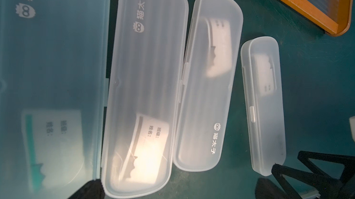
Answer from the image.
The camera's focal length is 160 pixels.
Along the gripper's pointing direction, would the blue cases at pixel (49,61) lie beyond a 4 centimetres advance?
Yes
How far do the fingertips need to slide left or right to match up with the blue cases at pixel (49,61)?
It comes to 10.3 centimetres to the left.
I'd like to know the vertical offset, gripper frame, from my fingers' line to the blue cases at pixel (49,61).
Moving 4.9 centimetres up aligns it.
